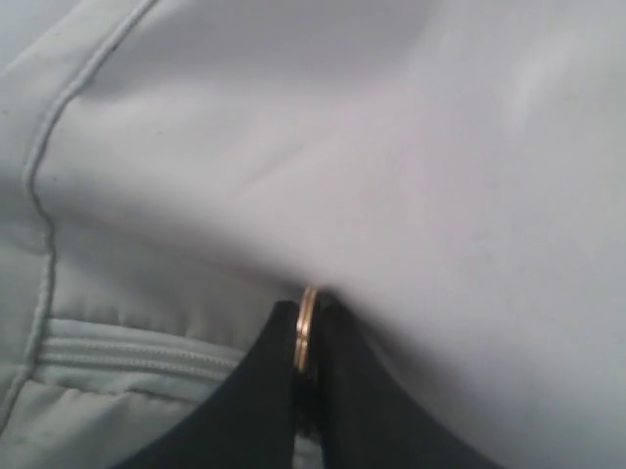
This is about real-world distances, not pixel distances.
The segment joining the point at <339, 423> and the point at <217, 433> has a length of 2 cm.
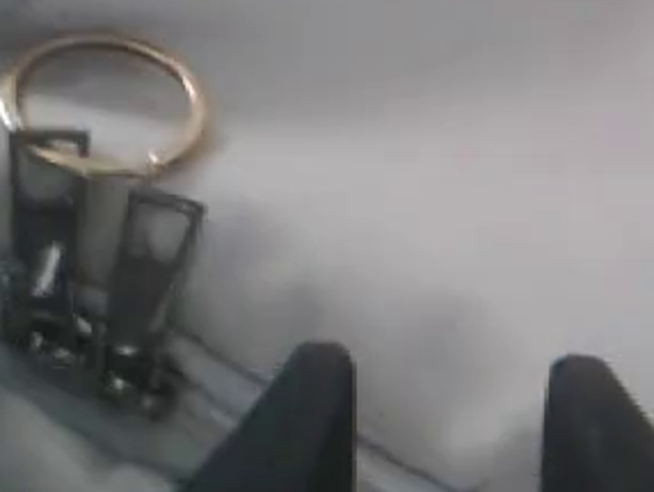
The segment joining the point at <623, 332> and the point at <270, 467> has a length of 13 cm.
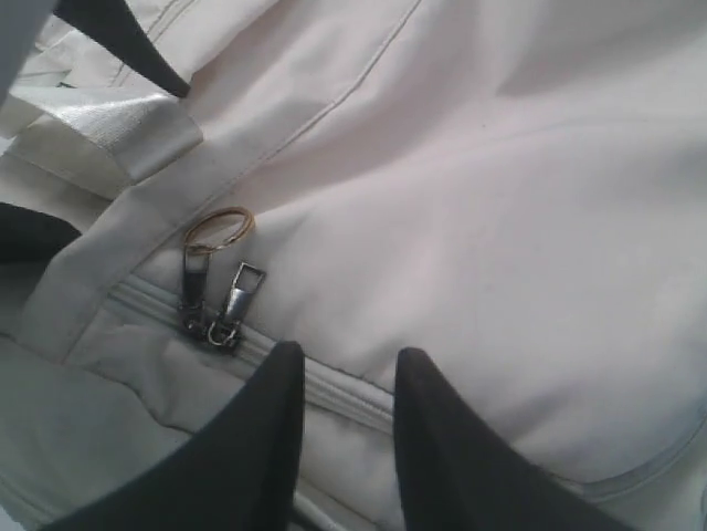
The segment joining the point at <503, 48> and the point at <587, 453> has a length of 21 cm.
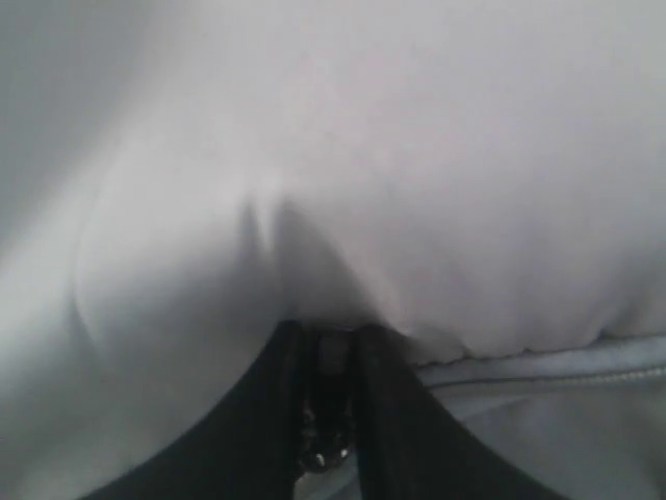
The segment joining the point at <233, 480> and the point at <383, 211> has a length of 6 cm.
